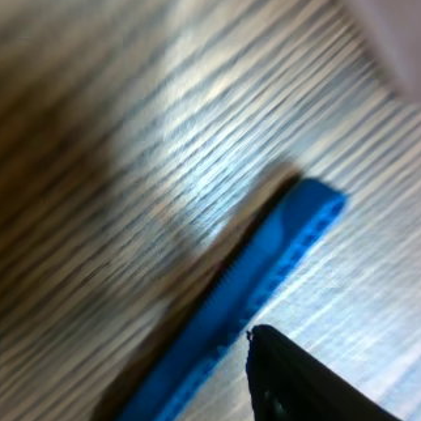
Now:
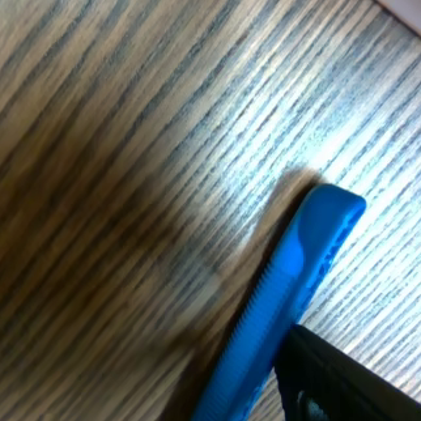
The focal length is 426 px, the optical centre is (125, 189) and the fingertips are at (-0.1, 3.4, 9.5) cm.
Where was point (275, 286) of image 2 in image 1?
[251, 261]
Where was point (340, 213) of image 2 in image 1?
[320, 205]
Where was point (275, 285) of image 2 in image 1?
[251, 260]
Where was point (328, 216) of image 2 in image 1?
[310, 206]
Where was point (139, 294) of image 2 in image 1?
[124, 255]
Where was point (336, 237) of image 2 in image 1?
[313, 226]
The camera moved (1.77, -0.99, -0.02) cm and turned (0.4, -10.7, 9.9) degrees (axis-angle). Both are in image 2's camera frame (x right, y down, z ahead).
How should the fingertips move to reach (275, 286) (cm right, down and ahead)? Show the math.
Same point in image 1: (251, 261)
Lens distortion: small
With the camera's turn undone = (251, 261) rotated by (-0.4, 10.7, -9.9) degrees = (356, 238)
Disparity in x = 356 − 275 = 81 px
Pixels from centre = 356 − 125 = 231 px
Depth = (focal length × move right − pixels from centre × move ahead) ÷ disparity = (426 × 1.77 − 231 × (-0.02)) ÷ 81 = (754.02 − (-4.62)) ÷ 81 = 758.64 ÷ 81 = 9.4 cm
Right of the camera = (x − centre x) × depth ÷ focal length = (275 − 125) × 9.4 ÷ 426 = 3.3 cm
Down from the camera = (y − centre y) × depth ÷ focal length = (286 − 189) × 9.4 ÷ 426 = 2.1 cm
From the fingertips = (right, down, depth) − fingertips = (3.3, 2.1, 9.4) − (-0.1, 3.4, 9.5) = (3.4, -1.3, -0.1) cm
Between the fingers? maybe
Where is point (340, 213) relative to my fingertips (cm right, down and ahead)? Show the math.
Same point in image 1: (320, 205)
Lens distortion: small
With the camera's turn undone = (320, 205) rotated by (-0.4, 10.7, -9.9) degrees = (426, 165)
Disparity in x = 426 − 340 = 86 px
Pixels from centre = 426 − 125 = 301 px
Depth = (focal length × move right − pixels from centre × move ahead) ÷ disparity = (426 × 1.77 − 301 × (-0.02)) ÷ 86 = (754.02 − (-6.02)) ÷ 86 = 760.04 ÷ 86 = 8.8 cm
Right of the camera = (x − centre x) × depth ÷ focal length = (340 − 125) × 8.8 ÷ 426 = 4.4 cm
Down from the camera = (y − centre y) × depth ÷ focal length = (213 − 189) × 8.8 ÷ 426 = 0.5 cm
From the fingertips = (right, down, depth) − fingertips = (4.4, 0.5, 8.8) − (-0.1, 3.4, 9.5) = (4.5, -2.9, -0.7) cm
Between the fingers? no
